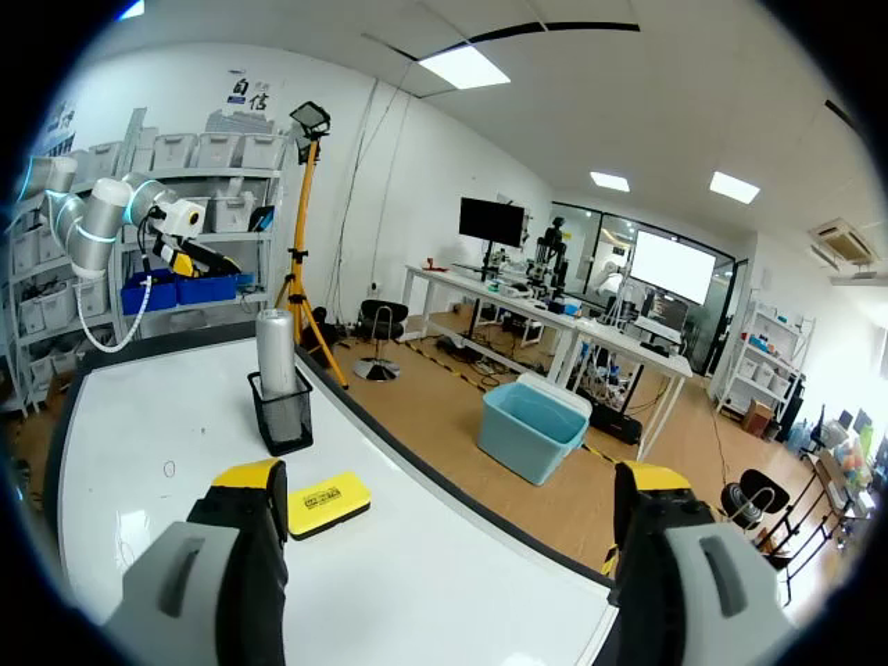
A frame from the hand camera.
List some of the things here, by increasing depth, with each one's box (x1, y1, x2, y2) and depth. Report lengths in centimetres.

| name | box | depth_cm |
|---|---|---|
| yellow whiteboard eraser | [287, 472, 370, 540] | 25.2 |
| black mesh pen holder | [247, 368, 314, 456] | 32.6 |
| white storage bin | [241, 133, 284, 169] | 125.7 |
| white storage bin | [212, 196, 255, 232] | 131.1 |
| light blue plastic bin | [479, 383, 588, 486] | 133.1 |
| white projection screen | [630, 230, 715, 304] | 155.9 |
| yellow tripod | [275, 137, 348, 388] | 175.0 |
| black computer monitor | [459, 197, 524, 247] | 232.3 |

